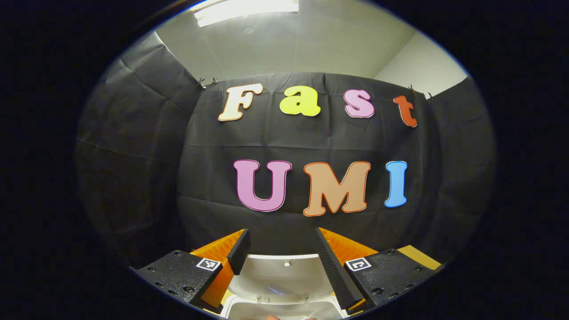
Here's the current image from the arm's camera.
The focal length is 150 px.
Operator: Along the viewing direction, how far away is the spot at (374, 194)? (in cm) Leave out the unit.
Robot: 58.8
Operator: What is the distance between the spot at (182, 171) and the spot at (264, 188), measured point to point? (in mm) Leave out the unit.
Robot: 532
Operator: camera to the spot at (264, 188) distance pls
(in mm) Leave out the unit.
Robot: 669
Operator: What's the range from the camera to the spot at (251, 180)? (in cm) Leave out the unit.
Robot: 68.1
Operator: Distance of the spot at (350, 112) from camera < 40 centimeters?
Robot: nope
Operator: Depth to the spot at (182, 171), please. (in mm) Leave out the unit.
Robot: 696
